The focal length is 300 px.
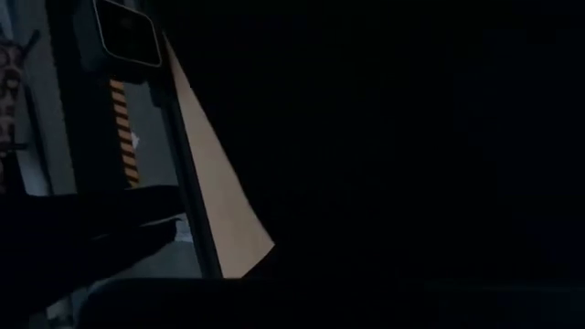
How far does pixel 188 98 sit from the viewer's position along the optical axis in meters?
0.23

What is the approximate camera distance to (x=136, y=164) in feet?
4.64

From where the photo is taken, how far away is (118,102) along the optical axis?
143.6 centimetres

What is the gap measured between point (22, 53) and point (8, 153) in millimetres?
607

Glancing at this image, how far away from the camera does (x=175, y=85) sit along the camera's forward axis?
0.23m

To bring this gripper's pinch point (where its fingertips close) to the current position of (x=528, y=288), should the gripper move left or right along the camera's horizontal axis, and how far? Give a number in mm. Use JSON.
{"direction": "right", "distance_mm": 17}

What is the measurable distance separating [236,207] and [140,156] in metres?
1.37

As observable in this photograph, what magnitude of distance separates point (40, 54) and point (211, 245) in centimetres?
213.0

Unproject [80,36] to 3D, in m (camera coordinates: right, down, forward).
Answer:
(-0.142, -0.088, 0.196)

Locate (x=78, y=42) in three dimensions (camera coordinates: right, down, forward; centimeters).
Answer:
(-14.6, -8.4, 19.9)

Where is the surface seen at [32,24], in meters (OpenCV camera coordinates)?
(-1.503, -0.824, 1.698)

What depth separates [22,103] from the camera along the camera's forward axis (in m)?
1.72

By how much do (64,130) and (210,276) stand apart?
1865 mm

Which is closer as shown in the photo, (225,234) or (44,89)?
(225,234)

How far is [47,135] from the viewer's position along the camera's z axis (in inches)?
66.96

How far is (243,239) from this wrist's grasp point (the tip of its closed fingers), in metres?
0.12

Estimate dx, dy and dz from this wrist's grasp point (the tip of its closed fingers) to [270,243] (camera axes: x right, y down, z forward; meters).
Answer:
(-0.026, 0.035, 0.096)

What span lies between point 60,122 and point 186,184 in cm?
187.0

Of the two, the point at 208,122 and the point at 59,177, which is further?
the point at 59,177

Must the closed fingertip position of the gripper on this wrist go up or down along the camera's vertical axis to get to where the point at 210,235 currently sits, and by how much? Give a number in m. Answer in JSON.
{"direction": "down", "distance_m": 0.035}

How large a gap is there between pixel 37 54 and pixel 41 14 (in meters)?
0.22

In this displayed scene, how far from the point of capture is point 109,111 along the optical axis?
1468mm

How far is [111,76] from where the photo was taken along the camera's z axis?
209 millimetres

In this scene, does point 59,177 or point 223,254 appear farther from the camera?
point 59,177

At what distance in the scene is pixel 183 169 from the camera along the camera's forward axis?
0.23 metres
